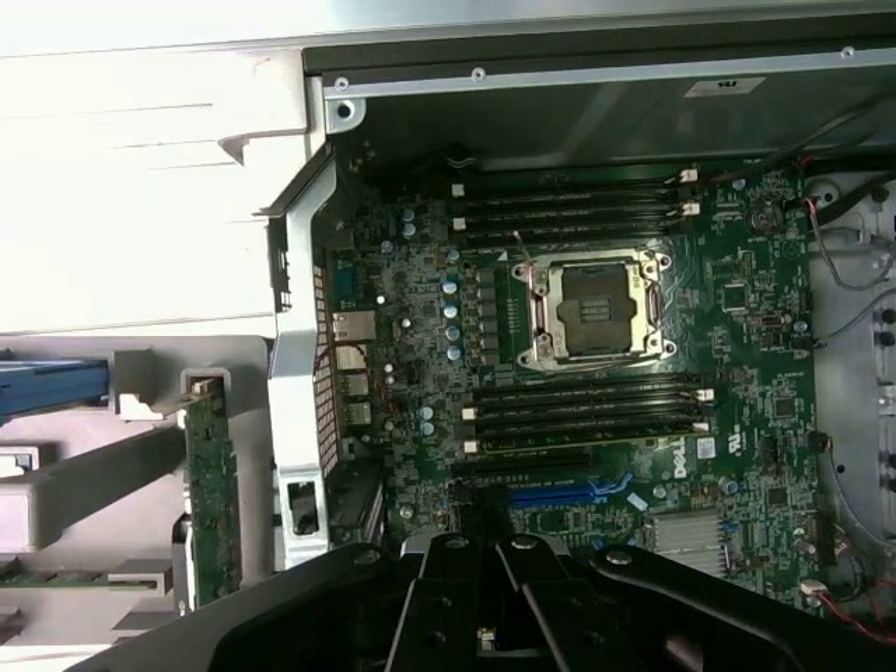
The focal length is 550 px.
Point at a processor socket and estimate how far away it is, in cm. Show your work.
Pixel: (595, 307)
Edge pixels: (529, 315), (659, 306)
Size in pixels = √((659 − 529)² + (315 − 306)²) = 130 px
Real size ≈ 8.3 cm
Depth = focal length × real size ÷ size in pixels = 550 × 8.3 ÷ 130 = 35.1 cm
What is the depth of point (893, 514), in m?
0.368
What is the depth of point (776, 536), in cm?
35.9
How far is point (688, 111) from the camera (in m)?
0.267
